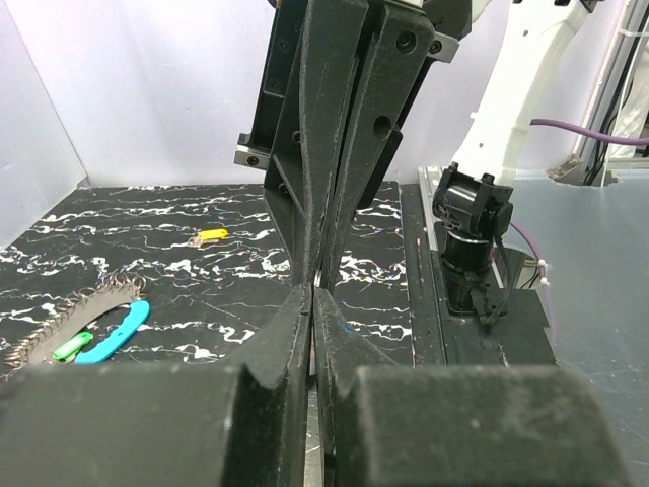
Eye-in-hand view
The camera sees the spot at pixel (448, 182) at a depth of 0.492m.
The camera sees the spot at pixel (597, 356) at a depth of 0.437m.
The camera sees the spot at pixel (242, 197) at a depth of 0.782m.
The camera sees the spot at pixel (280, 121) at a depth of 0.182m.
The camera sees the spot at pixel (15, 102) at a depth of 0.731m.
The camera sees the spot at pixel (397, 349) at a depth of 0.468m.
